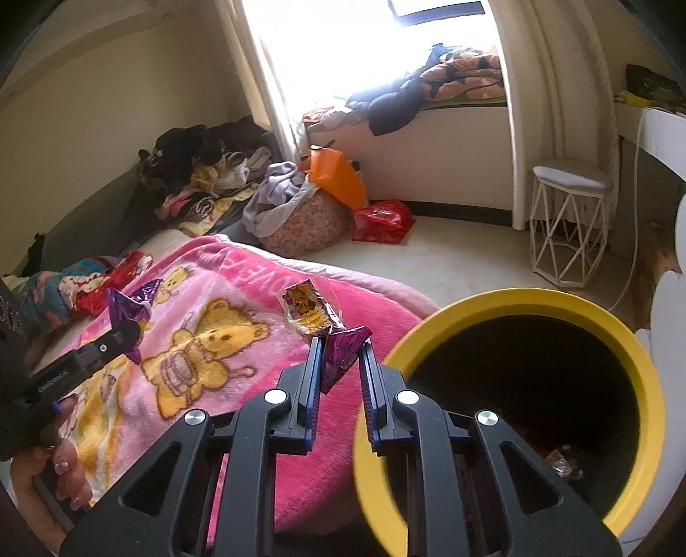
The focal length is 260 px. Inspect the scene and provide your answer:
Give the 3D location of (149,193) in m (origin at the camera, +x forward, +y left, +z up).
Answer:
(1.404, 1.347, 0.617)

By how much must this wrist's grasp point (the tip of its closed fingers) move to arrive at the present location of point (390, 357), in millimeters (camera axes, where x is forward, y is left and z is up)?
(84, -40, -28)

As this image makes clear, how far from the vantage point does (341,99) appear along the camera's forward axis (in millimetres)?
1709

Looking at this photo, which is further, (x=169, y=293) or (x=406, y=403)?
(x=169, y=293)

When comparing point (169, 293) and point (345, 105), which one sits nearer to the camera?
point (169, 293)

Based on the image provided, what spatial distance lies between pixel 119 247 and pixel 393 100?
223.3 cm

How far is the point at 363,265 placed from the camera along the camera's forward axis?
1.337 m

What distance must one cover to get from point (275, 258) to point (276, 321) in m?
0.193

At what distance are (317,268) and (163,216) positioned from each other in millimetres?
1766

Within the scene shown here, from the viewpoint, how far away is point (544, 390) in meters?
0.221

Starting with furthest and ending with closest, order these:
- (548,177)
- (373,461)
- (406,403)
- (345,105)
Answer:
(345,105) → (548,177) → (373,461) → (406,403)

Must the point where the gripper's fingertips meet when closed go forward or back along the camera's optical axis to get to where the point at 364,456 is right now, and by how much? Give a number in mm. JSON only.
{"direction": "forward", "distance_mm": 21}

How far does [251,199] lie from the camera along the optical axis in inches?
59.40

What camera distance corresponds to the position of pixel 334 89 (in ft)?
5.867

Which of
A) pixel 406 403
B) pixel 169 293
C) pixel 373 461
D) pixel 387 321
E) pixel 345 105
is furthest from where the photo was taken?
pixel 345 105

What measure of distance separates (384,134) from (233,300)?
1.361 meters

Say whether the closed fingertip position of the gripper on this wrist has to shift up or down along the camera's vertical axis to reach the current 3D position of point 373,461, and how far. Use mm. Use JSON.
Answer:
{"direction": "down", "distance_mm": 85}

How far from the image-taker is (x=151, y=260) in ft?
2.946

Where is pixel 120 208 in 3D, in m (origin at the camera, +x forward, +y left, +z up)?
(1.524, 1.812, 0.592)

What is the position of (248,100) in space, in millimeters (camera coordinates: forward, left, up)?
(1548, 700, 1365)

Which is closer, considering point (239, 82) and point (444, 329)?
point (444, 329)

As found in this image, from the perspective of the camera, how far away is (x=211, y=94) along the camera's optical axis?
1.938m

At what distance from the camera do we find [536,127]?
2.283 feet

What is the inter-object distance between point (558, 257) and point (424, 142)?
2.970ft

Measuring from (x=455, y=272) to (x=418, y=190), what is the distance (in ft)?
2.087

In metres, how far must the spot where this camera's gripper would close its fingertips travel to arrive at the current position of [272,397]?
0.057

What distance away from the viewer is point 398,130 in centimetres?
127.5
